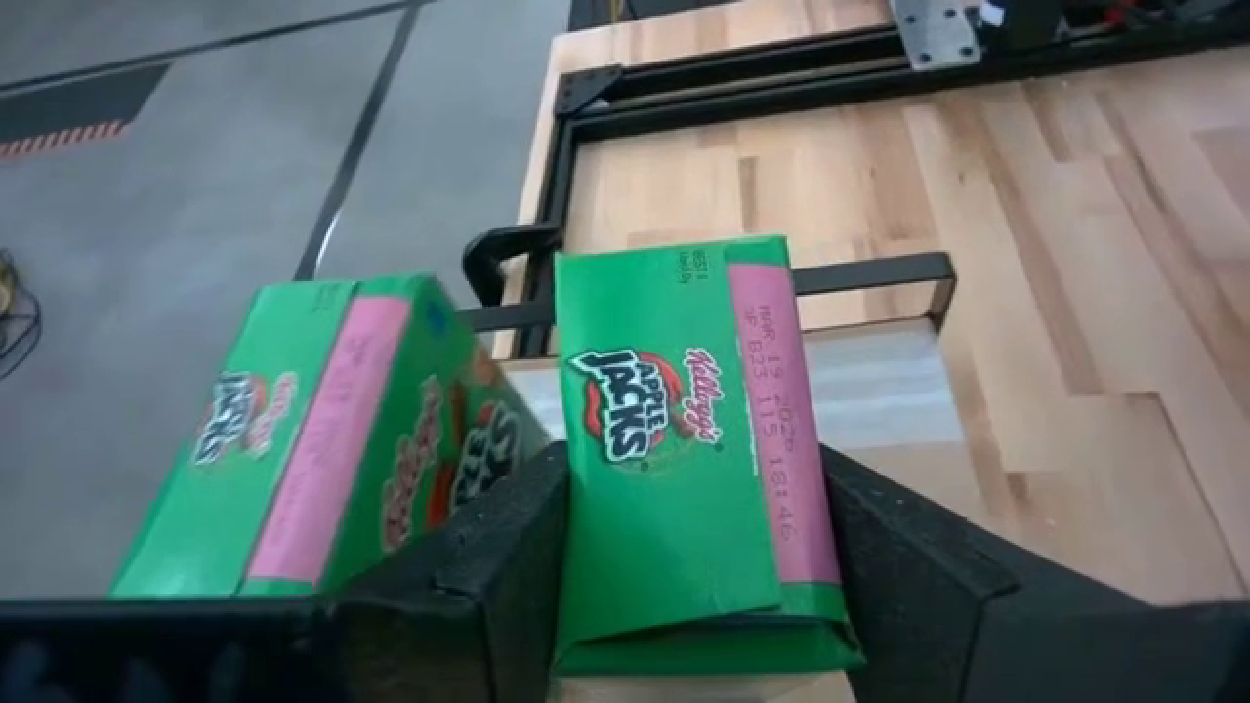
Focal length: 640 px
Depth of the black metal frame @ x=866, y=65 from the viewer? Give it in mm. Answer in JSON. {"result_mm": 518}
